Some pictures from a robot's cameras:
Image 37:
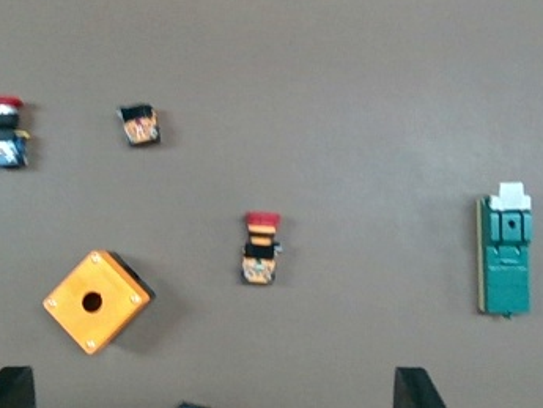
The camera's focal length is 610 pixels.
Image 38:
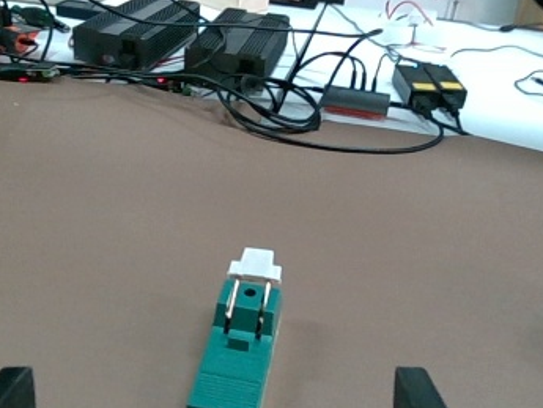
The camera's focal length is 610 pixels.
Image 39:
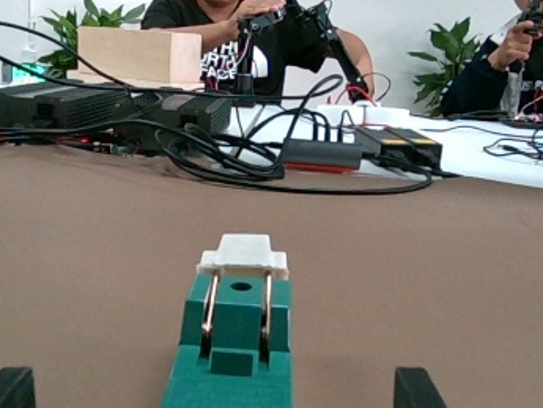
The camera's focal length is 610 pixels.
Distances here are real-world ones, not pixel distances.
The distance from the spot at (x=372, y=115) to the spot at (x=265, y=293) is 89.0 centimeters.
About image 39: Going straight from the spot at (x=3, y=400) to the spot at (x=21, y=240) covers 30.5 centimeters.
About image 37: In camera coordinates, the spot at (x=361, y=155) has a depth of 67.8 centimeters.
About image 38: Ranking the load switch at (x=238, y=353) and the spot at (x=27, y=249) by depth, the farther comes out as the spot at (x=27, y=249).
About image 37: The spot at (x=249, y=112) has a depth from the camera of 69.0 centimeters.
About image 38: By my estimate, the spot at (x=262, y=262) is 45.3 centimeters from the camera.
